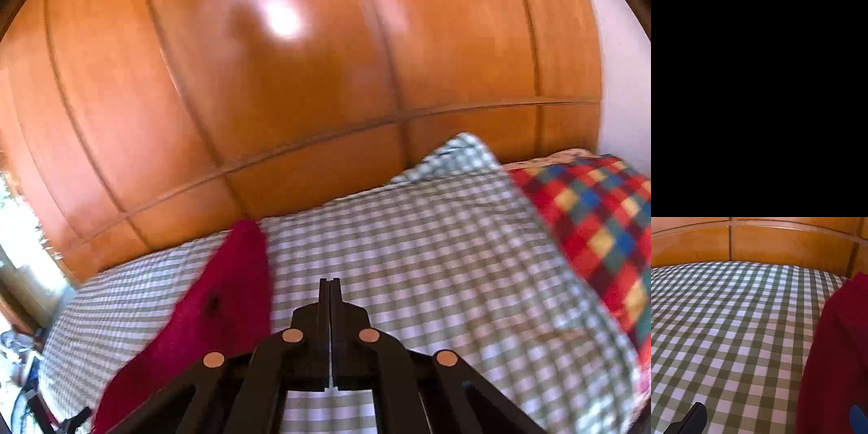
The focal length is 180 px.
How far off is the green-and-white checked sheet seen at <693, 337> from whoever took this picture? (Unit: cm)
27.1

How far back from the lens is the spot at pixel <667, 309>? (Unit: cm)
34.3

The spot at pixel <811, 237> or the spot at pixel <753, 286>: which one is farther away from the camera?
spot at pixel <811, 237>

Range to the spot at pixel <793, 301>? (Unit: cm)
36.3

what depth is the spot at pixel <700, 409> at
(Unit: cm)
9.2

Say which is nearer to the lens: the spot at pixel <677, 288> or the spot at pixel <821, 241>.
spot at pixel <677, 288>

